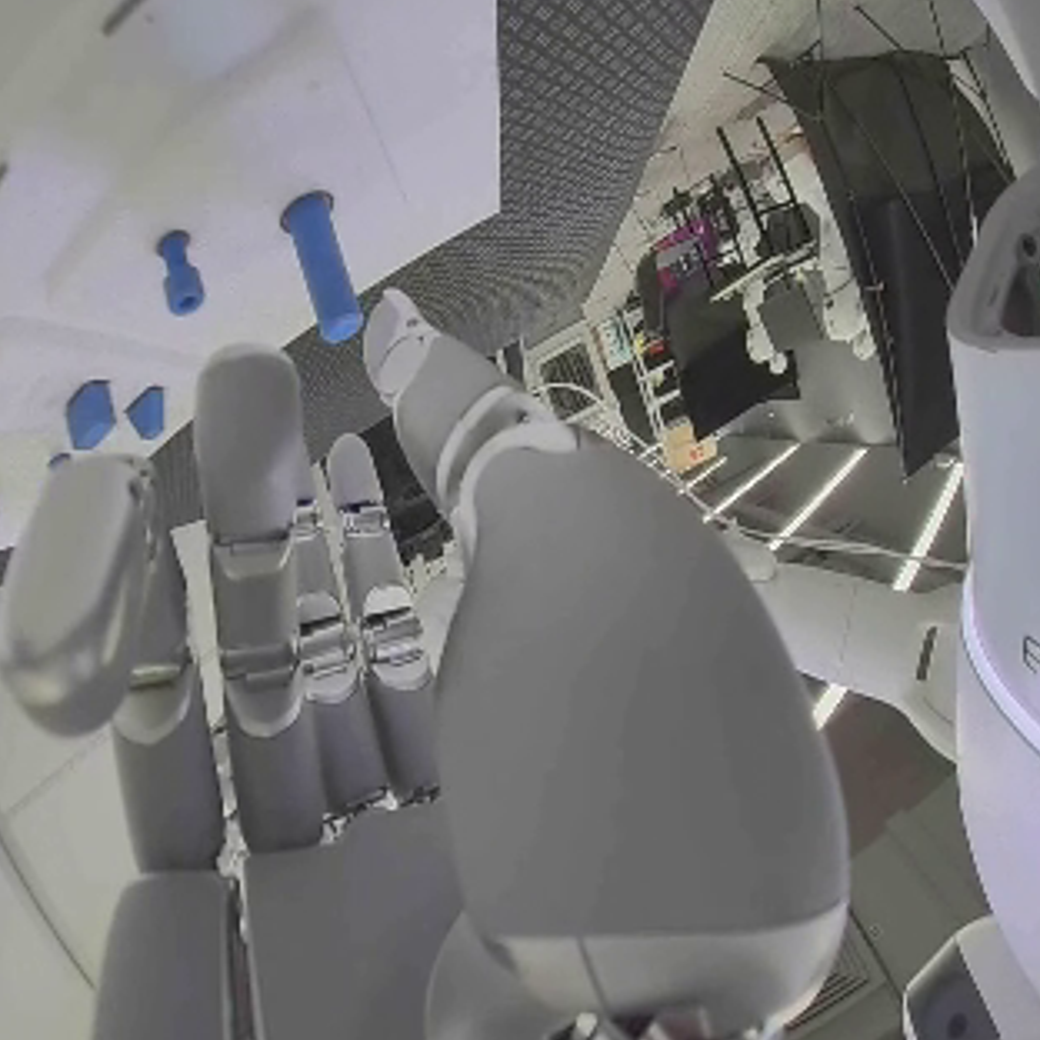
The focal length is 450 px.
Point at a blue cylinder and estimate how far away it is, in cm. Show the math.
Pixel: (308, 218)
Edges: (303, 198), (341, 343)
Size in pixels = √((341 - 303)² + (343 - 198)²) = 150 px
Actual size ≈ 4.9 cm
Distance from the camera = focal length · actual size / size in pixels = 450 · 4.9 / 150 = 14.7 cm
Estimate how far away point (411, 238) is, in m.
0.22
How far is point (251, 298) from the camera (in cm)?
18.7
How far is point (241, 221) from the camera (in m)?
0.14
